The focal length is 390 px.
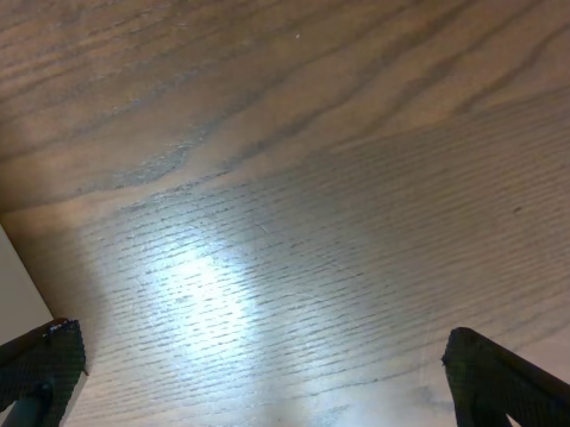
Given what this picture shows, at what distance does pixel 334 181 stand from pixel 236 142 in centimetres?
5.8

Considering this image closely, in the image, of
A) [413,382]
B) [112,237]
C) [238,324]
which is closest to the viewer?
[112,237]

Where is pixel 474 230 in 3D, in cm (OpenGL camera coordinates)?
(11.0, -1.0, -23.2)

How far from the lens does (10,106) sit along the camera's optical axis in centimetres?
18.7

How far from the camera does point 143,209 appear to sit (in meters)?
0.213

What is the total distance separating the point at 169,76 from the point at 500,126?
17.4 cm

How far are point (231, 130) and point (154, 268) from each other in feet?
0.311

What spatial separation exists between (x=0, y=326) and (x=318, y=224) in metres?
0.178

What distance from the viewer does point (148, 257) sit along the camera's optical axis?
223 millimetres

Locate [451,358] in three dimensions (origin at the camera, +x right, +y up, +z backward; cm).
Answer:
(4.0, -3.5, -9.6)

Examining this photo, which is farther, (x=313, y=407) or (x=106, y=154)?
(x=313, y=407)

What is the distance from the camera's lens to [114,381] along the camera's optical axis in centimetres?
25.4

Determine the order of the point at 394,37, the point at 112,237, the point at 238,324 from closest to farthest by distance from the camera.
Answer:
the point at 394,37
the point at 112,237
the point at 238,324

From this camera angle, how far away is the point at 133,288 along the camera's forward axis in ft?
0.756

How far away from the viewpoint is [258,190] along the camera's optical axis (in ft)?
0.702

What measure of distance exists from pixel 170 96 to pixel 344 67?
8.8 centimetres

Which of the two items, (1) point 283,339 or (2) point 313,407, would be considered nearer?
(1) point 283,339

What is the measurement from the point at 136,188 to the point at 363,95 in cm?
13.1

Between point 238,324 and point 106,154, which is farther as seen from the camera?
point 238,324

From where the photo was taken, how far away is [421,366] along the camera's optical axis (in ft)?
0.875

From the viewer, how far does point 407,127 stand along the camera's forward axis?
207 millimetres

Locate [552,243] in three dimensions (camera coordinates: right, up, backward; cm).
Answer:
(15.9, -1.8, -23.9)

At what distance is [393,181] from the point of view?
8.57 inches
